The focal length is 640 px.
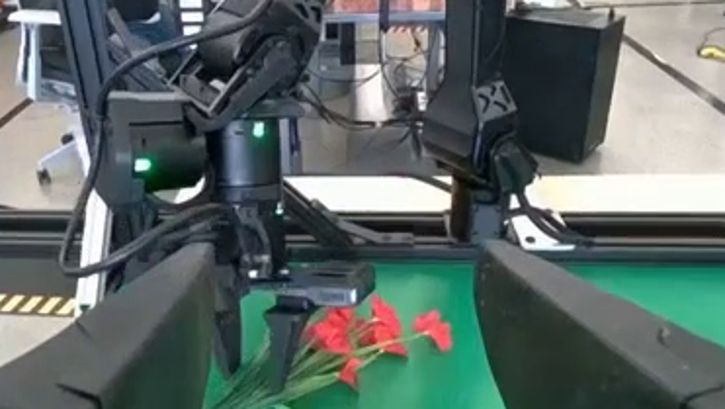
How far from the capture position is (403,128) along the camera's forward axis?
2.655m

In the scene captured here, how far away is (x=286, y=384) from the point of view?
478 millimetres

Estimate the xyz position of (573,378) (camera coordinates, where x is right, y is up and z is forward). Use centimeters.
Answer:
(2.5, -2.1, 8.2)

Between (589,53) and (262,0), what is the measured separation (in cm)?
235.0

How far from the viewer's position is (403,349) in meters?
0.536

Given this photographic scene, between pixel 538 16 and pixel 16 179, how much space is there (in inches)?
90.26

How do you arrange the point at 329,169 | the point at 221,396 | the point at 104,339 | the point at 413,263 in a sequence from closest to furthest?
1. the point at 104,339
2. the point at 221,396
3. the point at 413,263
4. the point at 329,169

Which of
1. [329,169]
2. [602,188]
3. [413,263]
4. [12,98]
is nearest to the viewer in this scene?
[413,263]

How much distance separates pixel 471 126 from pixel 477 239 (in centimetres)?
12.5

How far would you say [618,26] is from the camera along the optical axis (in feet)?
8.423

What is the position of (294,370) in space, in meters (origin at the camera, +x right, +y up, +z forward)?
(-0.054, -0.128, 0.492)

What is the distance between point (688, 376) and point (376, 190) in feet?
2.286

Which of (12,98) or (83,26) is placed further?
(12,98)

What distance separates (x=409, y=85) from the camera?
292.6 cm

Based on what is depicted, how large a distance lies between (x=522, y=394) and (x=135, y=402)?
0.055m

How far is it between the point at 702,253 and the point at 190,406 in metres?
0.660

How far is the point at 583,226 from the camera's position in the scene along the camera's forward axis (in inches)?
26.97

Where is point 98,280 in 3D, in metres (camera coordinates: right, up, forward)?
(-0.250, -0.073, 0.574)

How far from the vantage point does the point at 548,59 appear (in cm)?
260.2

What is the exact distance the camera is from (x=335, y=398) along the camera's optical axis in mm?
495

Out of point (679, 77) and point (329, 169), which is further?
point (679, 77)

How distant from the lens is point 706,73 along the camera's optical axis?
11.920ft

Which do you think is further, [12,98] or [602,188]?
[12,98]
